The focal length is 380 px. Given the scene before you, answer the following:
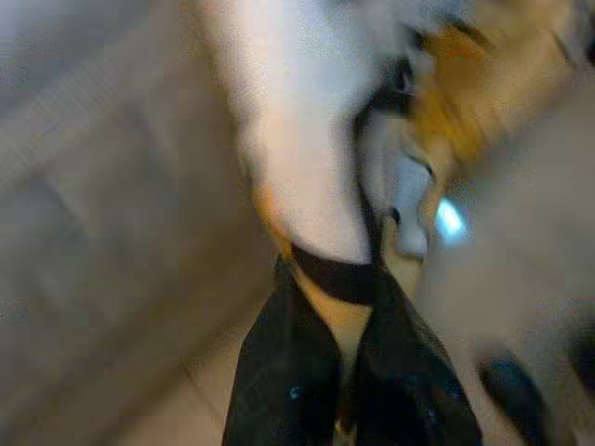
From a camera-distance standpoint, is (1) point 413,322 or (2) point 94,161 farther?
(2) point 94,161

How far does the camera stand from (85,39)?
0.619ft

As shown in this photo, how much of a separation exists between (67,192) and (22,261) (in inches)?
2.15

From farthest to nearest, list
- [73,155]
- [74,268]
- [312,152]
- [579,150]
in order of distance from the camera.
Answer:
[579,150], [74,268], [73,155], [312,152]

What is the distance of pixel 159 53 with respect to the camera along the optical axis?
210mm

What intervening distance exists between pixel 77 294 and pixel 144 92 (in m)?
0.169

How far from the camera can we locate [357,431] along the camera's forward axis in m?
0.067

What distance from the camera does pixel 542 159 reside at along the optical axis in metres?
0.849

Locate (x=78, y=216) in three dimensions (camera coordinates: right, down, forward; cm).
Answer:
(-14.6, -0.5, 24.8)

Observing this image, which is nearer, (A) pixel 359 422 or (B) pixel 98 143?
(A) pixel 359 422

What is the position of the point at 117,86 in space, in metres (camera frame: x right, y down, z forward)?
(-0.102, -0.076, 0.210)

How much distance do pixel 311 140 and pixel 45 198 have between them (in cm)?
22.6

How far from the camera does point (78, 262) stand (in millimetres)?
271

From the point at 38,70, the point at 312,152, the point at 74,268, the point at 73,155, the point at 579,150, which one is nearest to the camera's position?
the point at 312,152

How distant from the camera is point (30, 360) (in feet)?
1.002

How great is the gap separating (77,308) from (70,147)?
0.486 feet

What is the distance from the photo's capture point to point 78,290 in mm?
289

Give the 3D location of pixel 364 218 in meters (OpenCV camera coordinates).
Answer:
(0.010, -0.001, 0.063)

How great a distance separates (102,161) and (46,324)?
0.484ft

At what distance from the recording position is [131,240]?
0.959ft

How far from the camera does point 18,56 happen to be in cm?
17.8

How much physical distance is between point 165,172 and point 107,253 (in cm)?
7.8
